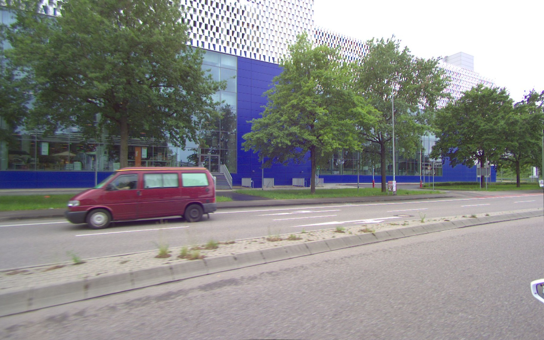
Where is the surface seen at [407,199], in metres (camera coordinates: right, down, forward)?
(9.32, 1.80, 19.46)

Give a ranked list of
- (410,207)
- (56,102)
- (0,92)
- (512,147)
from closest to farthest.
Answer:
(410,207)
(0,92)
(56,102)
(512,147)

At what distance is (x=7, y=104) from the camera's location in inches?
707

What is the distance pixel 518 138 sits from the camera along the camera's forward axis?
3529 cm

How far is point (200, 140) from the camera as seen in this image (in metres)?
23.3

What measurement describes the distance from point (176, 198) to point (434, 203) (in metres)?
13.8

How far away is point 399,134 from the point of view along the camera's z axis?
2735cm

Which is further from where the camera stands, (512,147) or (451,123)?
(512,147)

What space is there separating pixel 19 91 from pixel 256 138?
614 inches

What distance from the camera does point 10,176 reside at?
87.5 feet

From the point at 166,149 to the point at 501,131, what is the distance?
4776 cm

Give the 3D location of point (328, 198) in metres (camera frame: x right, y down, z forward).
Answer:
(3.70, 1.73, 18.92)

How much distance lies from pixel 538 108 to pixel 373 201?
43418 millimetres

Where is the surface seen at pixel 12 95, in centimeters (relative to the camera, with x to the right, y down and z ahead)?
(-1588, -445, 1697)

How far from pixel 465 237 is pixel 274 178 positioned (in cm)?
3364

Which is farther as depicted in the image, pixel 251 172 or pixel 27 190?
pixel 251 172

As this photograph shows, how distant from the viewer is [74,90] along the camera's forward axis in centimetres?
1554

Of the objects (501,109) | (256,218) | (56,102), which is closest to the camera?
(256,218)

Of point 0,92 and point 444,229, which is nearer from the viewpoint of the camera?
point 444,229

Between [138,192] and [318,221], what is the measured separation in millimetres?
5949

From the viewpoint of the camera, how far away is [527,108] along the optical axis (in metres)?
42.9

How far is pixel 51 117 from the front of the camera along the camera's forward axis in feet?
56.8

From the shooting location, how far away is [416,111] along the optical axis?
2718cm
